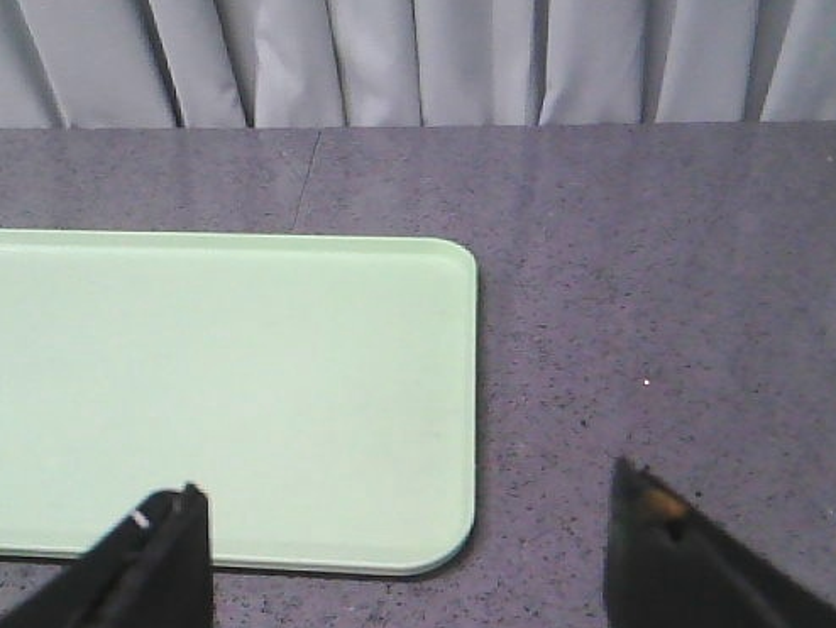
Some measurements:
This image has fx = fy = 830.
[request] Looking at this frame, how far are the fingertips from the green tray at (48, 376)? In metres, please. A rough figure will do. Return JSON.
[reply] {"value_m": 0.41}
